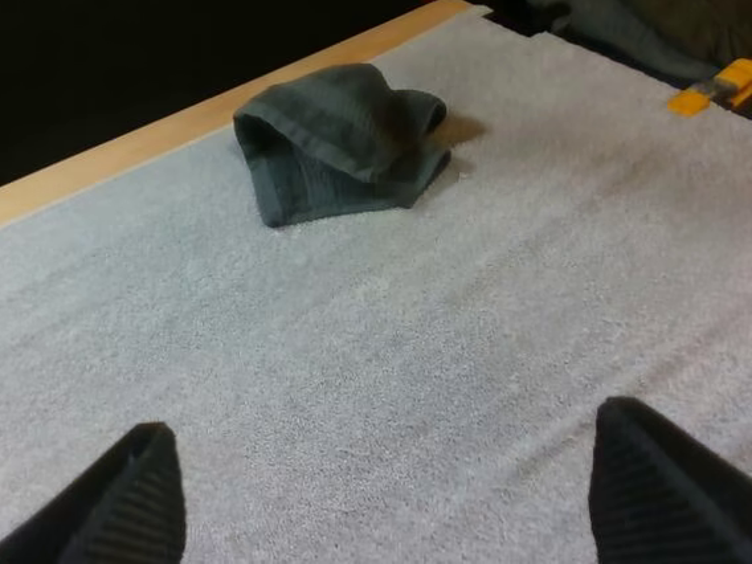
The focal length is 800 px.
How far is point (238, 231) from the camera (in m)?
0.600
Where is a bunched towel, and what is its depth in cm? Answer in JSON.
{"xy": [335, 147], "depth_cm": 62.4}
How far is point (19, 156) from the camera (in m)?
0.991
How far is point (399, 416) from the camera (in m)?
0.468
